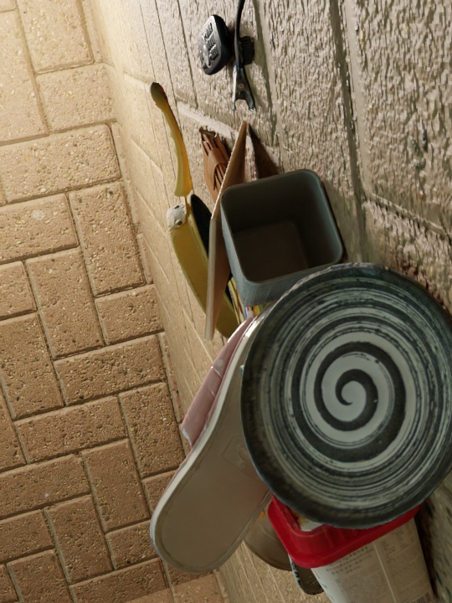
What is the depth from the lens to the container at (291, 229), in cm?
70.2
